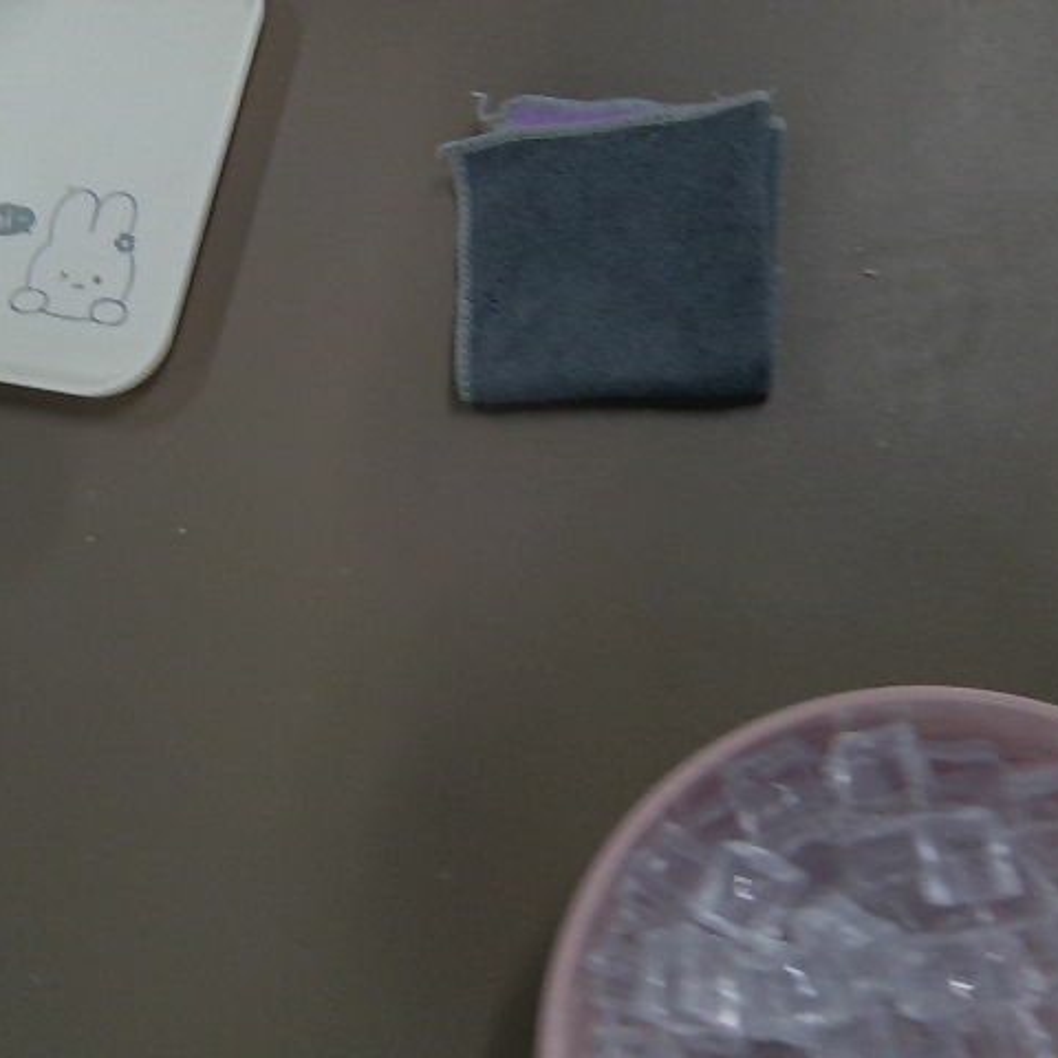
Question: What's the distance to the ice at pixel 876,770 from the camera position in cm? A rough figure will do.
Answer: 30cm from the camera.

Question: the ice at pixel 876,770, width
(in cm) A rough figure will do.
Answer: Something like 3cm.

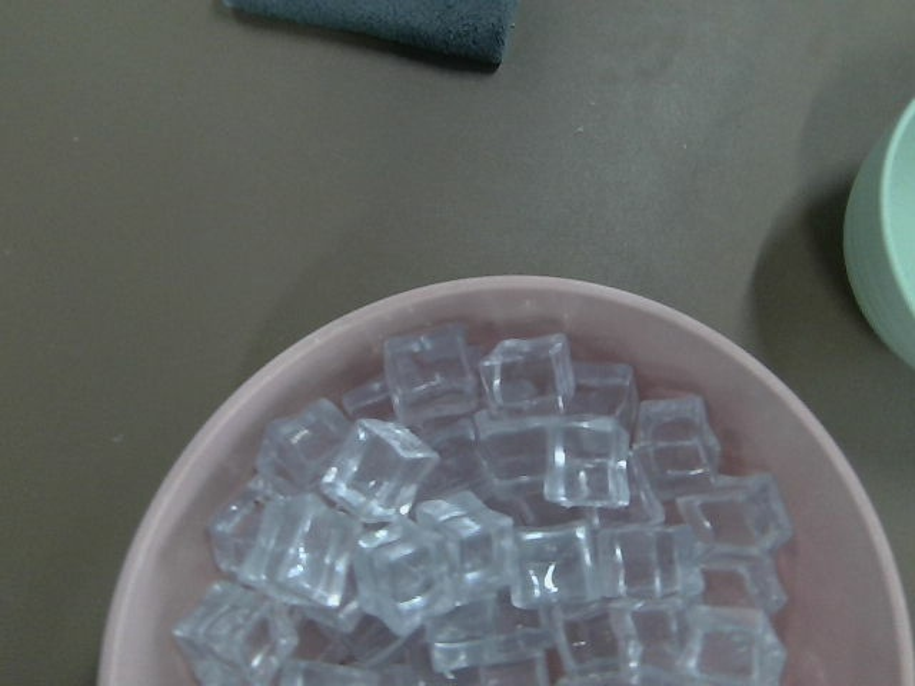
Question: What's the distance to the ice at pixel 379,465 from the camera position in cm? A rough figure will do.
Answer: 19cm from the camera.

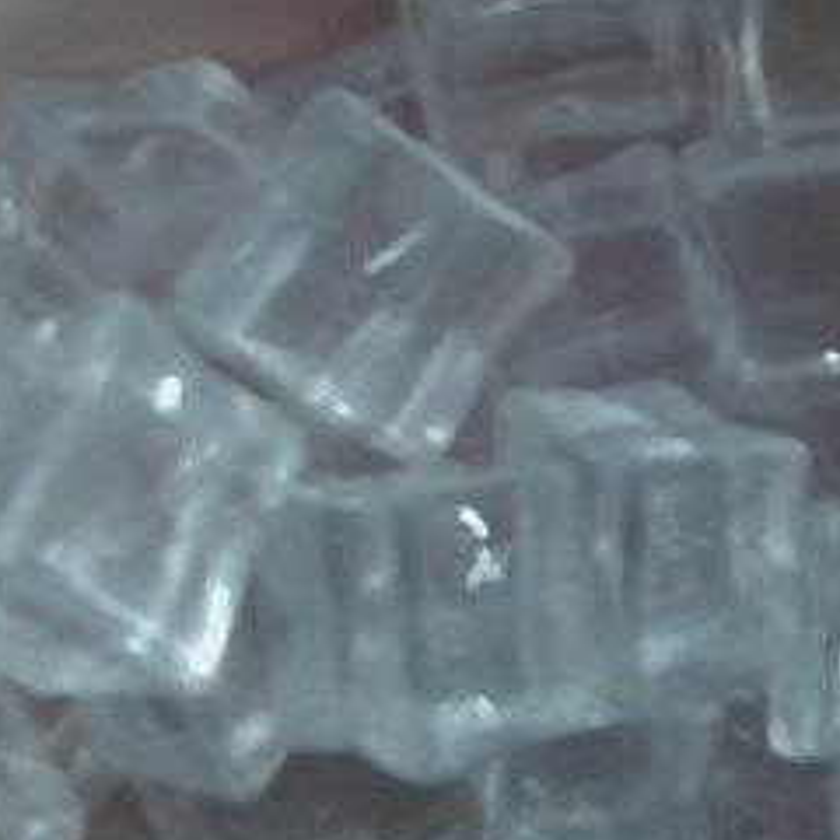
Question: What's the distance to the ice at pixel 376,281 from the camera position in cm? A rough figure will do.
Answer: 14cm from the camera.

